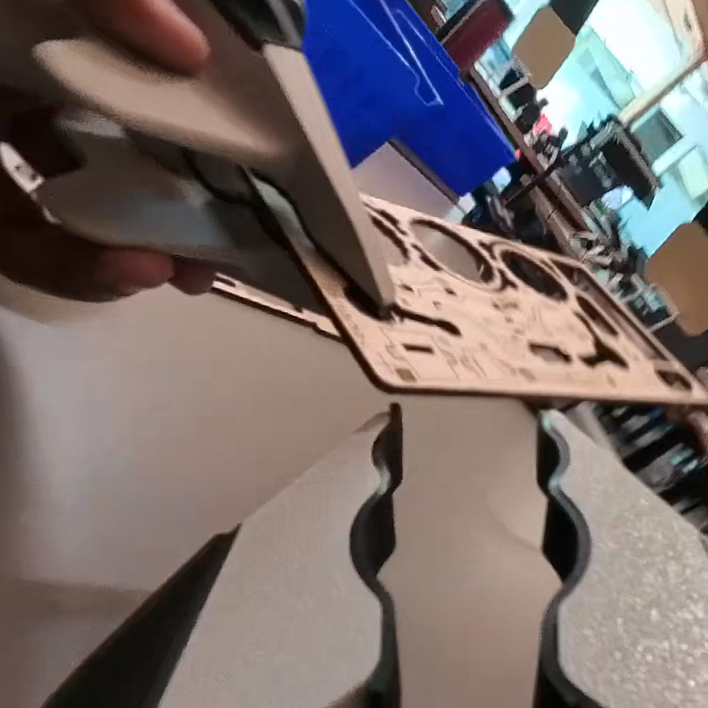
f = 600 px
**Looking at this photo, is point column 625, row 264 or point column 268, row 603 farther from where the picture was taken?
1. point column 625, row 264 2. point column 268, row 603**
1.

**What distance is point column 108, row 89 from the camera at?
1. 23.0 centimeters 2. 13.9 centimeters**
2.

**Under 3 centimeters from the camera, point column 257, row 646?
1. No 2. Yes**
1.

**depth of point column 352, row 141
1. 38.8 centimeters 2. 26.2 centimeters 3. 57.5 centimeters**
3.

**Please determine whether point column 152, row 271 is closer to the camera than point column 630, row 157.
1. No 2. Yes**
2.

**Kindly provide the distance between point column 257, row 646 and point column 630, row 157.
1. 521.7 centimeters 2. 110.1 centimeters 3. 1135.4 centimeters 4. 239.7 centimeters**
4.

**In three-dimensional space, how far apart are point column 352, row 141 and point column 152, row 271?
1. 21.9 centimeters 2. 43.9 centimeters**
2.

